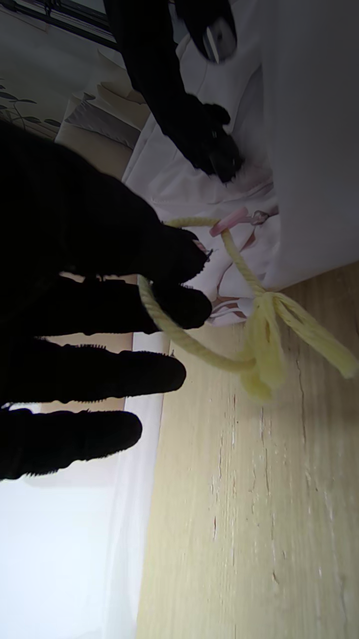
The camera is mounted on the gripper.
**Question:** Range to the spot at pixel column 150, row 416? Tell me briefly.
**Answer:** That's 42.3cm.

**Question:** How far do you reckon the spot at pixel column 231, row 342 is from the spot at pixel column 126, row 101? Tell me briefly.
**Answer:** Around 92.1cm.

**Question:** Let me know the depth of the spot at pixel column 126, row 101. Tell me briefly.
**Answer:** Estimated at 84.7cm.

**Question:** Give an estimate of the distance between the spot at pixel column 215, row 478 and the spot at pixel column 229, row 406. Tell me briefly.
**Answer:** Around 5.8cm, point to point.

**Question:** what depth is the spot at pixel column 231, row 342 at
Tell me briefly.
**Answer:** 26.2cm from the camera.

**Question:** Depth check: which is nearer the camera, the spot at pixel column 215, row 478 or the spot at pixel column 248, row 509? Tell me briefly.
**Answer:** The spot at pixel column 248, row 509 is in front.

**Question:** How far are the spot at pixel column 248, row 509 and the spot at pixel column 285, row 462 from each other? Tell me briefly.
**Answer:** It comes to 5.0cm.

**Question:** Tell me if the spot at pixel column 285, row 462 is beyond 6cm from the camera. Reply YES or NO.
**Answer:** YES

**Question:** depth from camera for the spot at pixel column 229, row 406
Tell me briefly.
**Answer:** The depth is 22.6cm.

